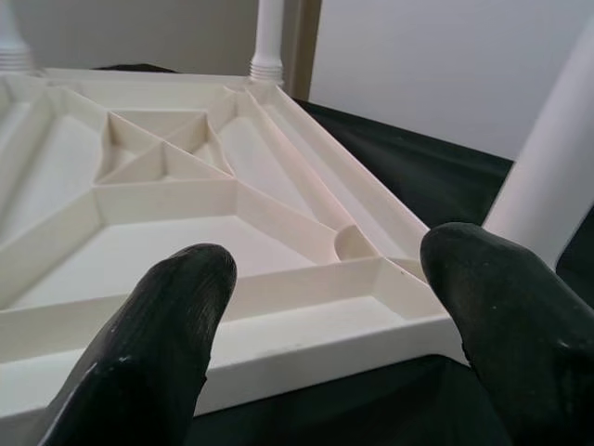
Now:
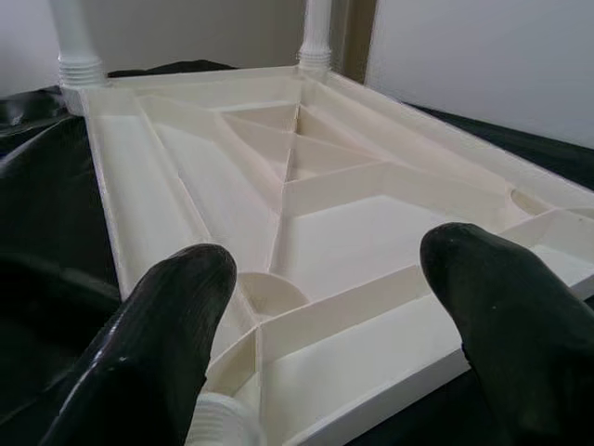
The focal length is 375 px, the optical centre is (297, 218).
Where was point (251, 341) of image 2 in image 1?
hidden
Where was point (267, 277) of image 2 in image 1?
hidden
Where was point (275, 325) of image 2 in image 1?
hidden
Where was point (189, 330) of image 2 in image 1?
on the gripper
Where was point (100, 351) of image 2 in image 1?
on the gripper
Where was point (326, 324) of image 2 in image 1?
hidden
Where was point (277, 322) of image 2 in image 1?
hidden
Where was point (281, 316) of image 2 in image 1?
hidden
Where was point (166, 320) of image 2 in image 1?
on the gripper
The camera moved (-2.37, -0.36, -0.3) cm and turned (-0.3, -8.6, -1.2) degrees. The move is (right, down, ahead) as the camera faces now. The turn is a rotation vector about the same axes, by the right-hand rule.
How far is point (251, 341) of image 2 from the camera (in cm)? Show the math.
Match in image 1: hidden, so can't triangulate
Depth by eye ≈ 14.1 cm
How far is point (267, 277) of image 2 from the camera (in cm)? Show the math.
Match in image 1: hidden, so can't triangulate
Depth by eye ≈ 17.9 cm
